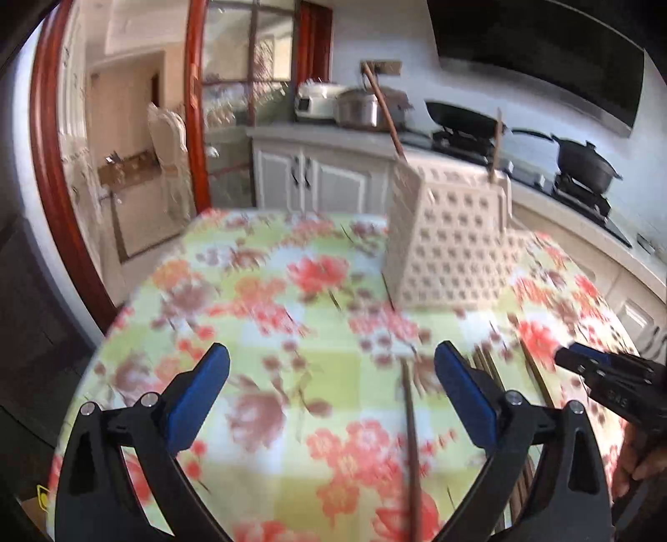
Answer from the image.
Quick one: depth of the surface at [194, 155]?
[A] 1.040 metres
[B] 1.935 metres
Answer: [A] 1.040 metres
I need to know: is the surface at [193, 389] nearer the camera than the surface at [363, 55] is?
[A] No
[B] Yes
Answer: [B] Yes
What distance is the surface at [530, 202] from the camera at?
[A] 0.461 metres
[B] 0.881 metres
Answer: [A] 0.461 metres
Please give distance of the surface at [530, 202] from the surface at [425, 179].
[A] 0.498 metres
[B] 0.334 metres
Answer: [A] 0.498 metres
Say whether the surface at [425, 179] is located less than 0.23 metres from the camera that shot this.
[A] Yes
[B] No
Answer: [A] Yes
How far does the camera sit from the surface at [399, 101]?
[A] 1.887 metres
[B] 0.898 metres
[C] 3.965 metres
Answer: [B] 0.898 metres
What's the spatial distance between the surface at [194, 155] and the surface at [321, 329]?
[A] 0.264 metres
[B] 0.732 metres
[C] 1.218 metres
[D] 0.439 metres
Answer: [C] 1.218 metres
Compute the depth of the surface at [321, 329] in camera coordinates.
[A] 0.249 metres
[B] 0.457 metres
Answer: [A] 0.249 metres
